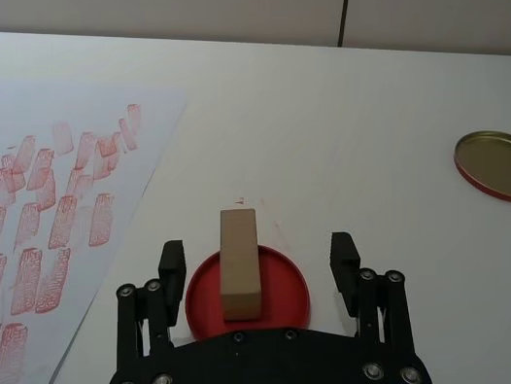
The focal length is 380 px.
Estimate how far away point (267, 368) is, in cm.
10.2
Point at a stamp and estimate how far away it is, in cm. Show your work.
Location: (240, 263)
Edge pixels: (236, 209), (242, 320)
Size in the image = sqrt((242 - 236)^2 + (320 - 209)^2) = 111 px
Real size: about 5.4 cm
Distance from the camera = focal length * real size / size in the image = 380 * 5.4 / 111 = 18.5 cm
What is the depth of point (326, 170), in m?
0.273
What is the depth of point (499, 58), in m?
0.355
